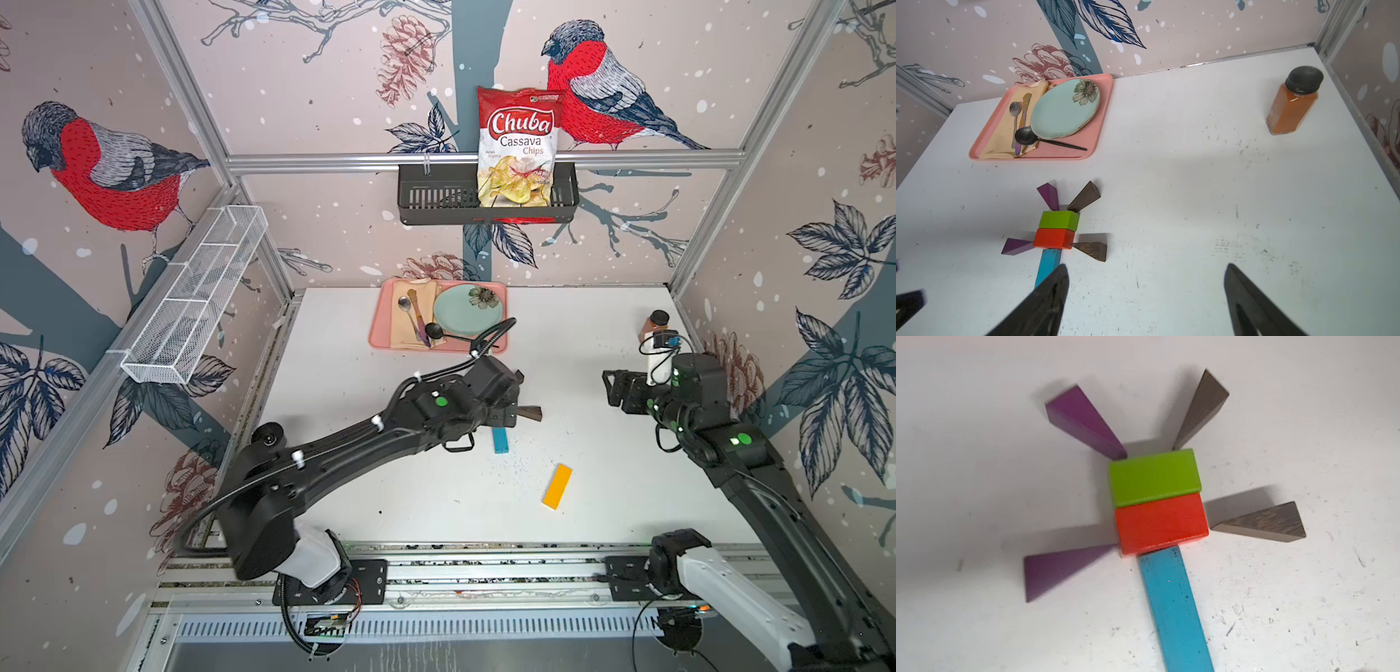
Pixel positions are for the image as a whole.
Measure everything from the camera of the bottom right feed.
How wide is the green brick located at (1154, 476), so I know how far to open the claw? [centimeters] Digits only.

2.9

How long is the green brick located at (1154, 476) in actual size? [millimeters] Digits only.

61

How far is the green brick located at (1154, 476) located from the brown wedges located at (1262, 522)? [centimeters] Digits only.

8.1

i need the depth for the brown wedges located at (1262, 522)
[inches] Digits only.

10.3

